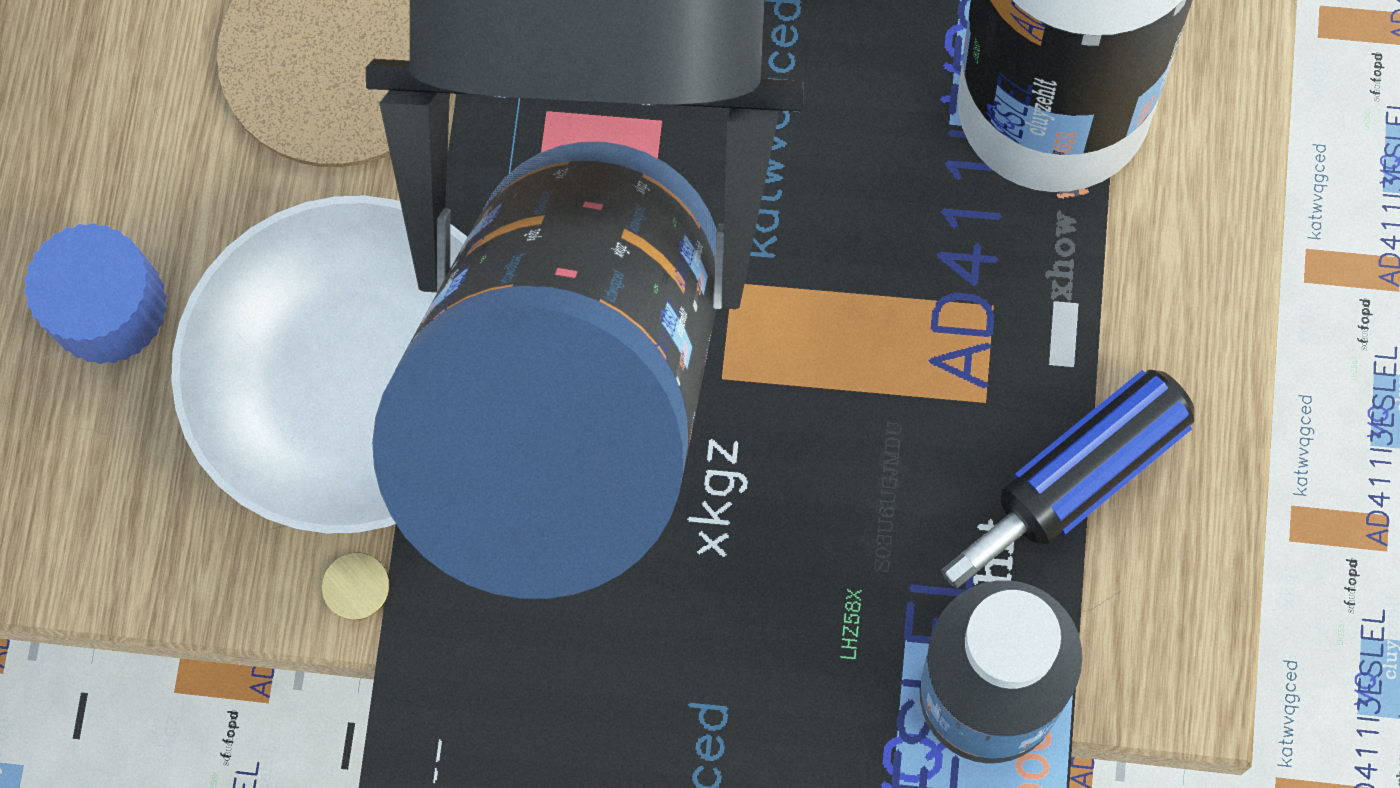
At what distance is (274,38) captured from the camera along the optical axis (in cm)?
100.8

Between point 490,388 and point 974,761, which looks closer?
point 490,388

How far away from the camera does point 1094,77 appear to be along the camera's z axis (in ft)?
2.854

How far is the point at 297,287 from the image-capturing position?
3.194 feet

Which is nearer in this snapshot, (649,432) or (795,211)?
(649,432)

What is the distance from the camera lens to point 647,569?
94.7cm

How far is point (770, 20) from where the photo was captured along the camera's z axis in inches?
39.53

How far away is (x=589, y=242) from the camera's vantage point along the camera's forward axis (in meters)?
0.578

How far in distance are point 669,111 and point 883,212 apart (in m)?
0.094

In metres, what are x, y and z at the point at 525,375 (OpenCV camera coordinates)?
(-0.037, -0.004, 0.535)

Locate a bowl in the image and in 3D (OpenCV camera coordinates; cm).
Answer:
(300, 359), at (-15.3, -1.3, 97.1)

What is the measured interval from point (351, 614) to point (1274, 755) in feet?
3.319

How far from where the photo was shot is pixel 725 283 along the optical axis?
24.59 inches

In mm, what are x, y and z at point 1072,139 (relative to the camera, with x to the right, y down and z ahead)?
(136, -93, 926)

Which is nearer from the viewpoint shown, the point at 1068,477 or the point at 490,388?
the point at 490,388

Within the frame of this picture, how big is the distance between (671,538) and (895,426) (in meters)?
0.095

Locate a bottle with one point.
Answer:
[999,671]

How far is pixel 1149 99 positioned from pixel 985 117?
0.062 m

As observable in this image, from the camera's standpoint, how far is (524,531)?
547 millimetres
